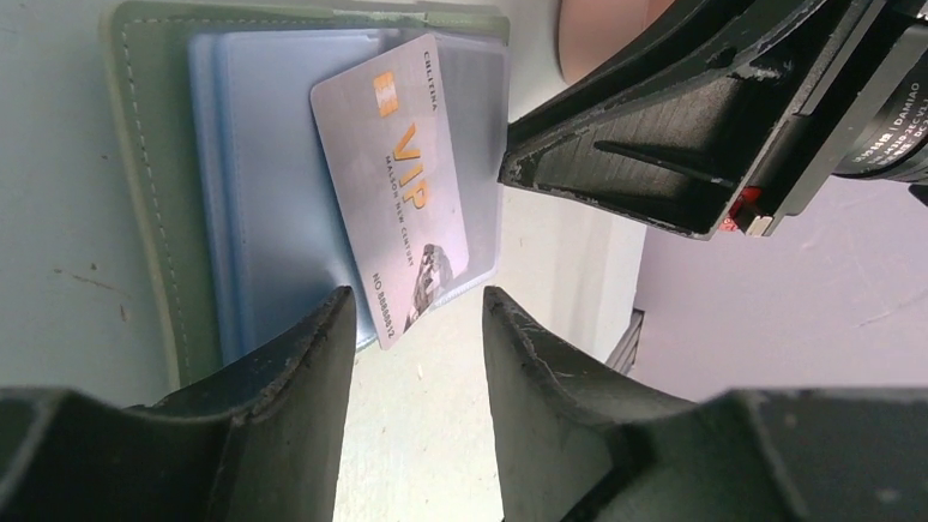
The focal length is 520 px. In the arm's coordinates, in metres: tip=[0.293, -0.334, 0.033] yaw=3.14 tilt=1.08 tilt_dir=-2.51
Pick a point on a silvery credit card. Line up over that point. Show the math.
Silvery credit card: pixel (379, 105)
Spot straight below the gripper: (379, 286)
Gap right in the image ≈ 0.002 m
Gap up in the image ≈ 0.054 m
Image right, in the arm's axes = (cos(yaw), sin(yaw)) = (cos(3.14), sin(3.14)) = (-1.000, 0.002)
Image up, in the arm's axes = (-sin(yaw), cos(yaw)) = (-0.002, -1.000)
Move = gap right × image right + gap up × image up = 0.002 × (-1.000, 0.002) + 0.054 × (-0.002, -1.000) = (-0.002, -0.054) m
Target = tip + move = (0.293, -0.334) + (-0.002, -0.054) = (0.291, -0.388) m
Length of the move = √((-0.002)² + (-0.054)²) = 0.054 m
Lined up before moving (within 0.02 m)? 0.054 ≥ 0.02, so no
